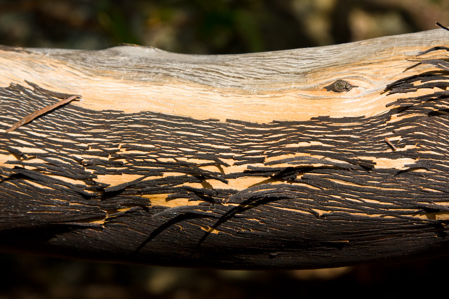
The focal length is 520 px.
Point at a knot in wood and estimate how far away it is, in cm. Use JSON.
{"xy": [339, 86], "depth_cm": 27.5}
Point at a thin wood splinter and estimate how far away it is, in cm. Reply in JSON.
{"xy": [42, 112], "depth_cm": 27.6}
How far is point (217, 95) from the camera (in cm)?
28.8
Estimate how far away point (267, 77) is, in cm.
29.4
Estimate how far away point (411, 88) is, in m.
0.264
